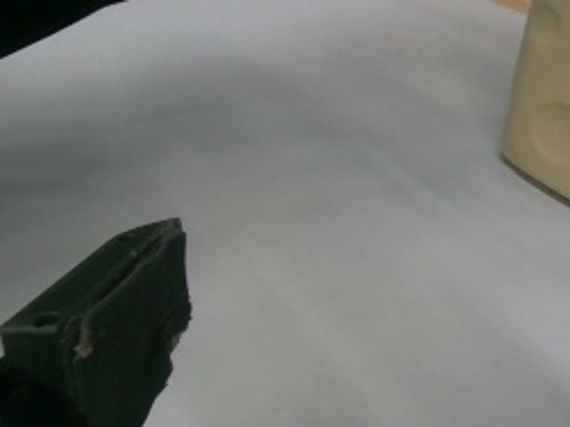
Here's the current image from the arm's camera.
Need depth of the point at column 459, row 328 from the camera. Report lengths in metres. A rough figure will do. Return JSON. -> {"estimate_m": 0.21}
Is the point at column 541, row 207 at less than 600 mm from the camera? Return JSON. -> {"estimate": true}
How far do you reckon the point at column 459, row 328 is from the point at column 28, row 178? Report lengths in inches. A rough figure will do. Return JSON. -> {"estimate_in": 11}
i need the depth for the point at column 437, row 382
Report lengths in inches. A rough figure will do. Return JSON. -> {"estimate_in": 8}
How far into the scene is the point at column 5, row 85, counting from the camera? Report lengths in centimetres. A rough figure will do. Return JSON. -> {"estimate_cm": 41}
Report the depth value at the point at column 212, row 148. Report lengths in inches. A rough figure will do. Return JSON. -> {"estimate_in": 13}
